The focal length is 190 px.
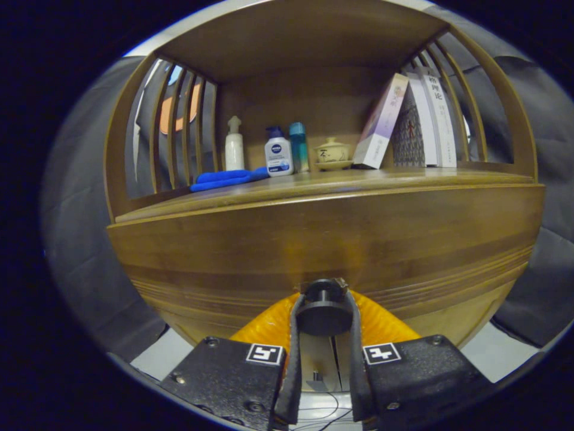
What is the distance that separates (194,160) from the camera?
1.328 ft

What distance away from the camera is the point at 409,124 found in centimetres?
29.1

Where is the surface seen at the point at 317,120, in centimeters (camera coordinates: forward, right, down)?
(46.0, 7.0, -29.8)

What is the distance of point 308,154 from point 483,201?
1.481 ft

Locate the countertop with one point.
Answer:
(358, 179)

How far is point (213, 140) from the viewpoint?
47.9 cm

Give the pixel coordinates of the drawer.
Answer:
(323, 239)

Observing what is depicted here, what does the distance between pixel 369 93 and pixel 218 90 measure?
1.499 feet

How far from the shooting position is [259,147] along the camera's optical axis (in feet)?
1.69

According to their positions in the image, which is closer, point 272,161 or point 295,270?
point 295,270

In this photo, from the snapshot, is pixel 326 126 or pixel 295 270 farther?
pixel 326 126

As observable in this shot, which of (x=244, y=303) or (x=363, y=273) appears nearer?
(x=363, y=273)

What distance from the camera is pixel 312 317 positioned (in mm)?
93

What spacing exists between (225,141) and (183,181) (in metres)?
0.19

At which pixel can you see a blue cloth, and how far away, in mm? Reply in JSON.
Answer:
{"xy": [227, 178], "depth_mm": 399}

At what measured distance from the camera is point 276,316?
0.334 ft

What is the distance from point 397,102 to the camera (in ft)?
0.86

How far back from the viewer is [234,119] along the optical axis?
46.4 centimetres

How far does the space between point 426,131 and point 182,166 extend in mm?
504

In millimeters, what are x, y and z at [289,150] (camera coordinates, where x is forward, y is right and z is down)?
(471, -1, -190)
